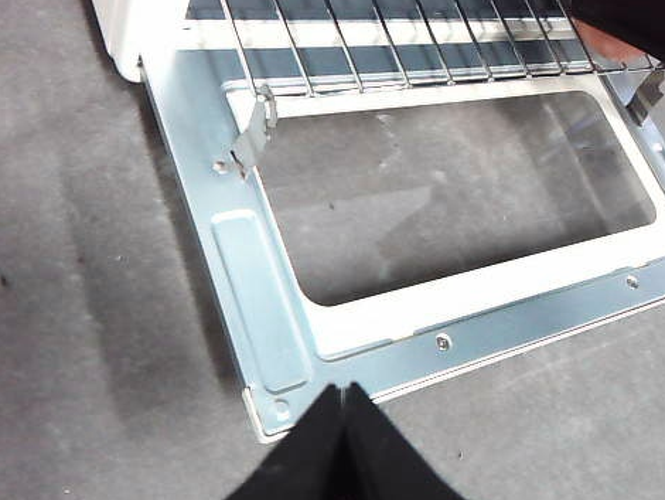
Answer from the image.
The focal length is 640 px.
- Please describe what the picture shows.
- The picture shows a small oven with its door open above a grey surface, with a wire rack extending over the door and a dark pointed shape at the bottom edge.
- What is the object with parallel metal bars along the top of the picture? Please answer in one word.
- Rack
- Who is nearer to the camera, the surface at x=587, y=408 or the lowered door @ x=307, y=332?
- The lowered door @ x=307, y=332
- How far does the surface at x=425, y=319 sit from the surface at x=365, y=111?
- About 0.140 m
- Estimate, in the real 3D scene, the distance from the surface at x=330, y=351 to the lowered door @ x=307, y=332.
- About 0.012 m
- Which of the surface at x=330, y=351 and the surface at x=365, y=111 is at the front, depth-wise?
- The surface at x=330, y=351
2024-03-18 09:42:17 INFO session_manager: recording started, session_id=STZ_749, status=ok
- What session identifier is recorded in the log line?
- The session identifier is STZ_749.
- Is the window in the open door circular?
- No, it is roughly rectangular.
